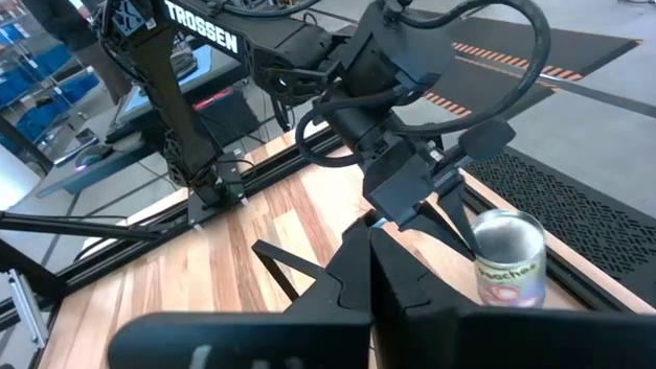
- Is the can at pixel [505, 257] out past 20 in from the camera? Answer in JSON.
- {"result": false}
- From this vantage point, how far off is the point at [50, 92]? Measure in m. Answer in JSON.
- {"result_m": 4.700}
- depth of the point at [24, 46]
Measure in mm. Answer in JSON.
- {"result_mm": 4470}
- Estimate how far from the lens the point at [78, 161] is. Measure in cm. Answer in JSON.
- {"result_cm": 113.1}
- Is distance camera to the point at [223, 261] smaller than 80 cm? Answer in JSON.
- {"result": true}
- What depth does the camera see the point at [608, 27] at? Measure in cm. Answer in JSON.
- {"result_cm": 269.7}
